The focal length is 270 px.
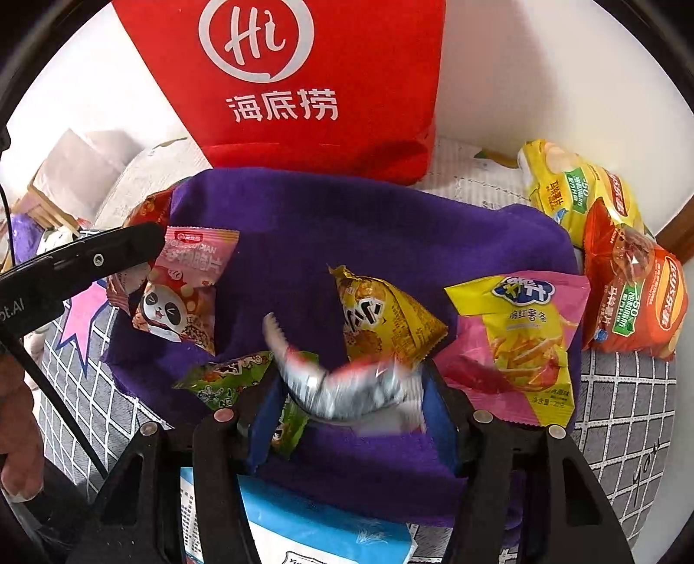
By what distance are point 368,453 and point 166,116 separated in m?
0.503

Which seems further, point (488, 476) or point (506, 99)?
point (506, 99)

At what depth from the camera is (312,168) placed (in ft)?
0.701

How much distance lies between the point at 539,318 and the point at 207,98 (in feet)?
0.904

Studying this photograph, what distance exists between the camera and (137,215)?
0.319 ft

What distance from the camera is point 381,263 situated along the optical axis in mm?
193

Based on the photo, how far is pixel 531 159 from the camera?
19.2 centimetres

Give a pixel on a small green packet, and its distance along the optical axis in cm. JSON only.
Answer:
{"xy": [226, 378], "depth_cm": 13.1}

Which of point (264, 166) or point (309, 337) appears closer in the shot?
point (309, 337)

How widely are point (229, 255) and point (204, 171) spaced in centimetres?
11.3

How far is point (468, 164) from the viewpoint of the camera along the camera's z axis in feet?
0.774

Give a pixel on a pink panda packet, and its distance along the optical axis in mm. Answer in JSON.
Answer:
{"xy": [182, 286], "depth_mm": 159}

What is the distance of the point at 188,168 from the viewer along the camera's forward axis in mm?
277

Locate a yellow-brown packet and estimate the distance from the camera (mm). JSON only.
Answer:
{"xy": [382, 317], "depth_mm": 128}

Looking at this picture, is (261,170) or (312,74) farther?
(261,170)

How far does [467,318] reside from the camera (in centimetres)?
14.7

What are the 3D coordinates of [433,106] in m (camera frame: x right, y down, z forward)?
(0.053, -0.123, 0.137)

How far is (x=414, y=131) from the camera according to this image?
0.157 m

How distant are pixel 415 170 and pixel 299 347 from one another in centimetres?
16.5

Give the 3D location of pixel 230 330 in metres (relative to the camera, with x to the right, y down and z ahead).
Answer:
(-0.092, 0.026, 0.187)

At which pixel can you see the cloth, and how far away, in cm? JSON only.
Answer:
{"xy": [347, 217], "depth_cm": 20.0}
